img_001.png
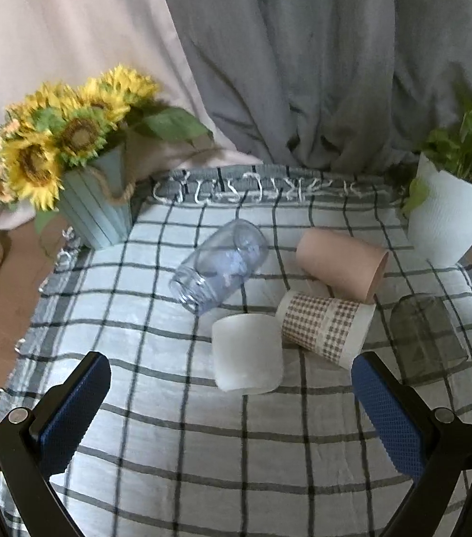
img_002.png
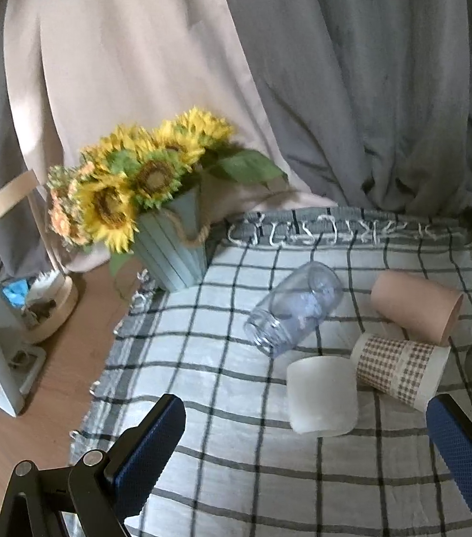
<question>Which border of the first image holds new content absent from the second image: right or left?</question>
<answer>right</answer>
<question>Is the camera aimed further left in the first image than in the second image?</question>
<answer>no</answer>
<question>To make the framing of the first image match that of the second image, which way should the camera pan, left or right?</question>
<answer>left</answer>
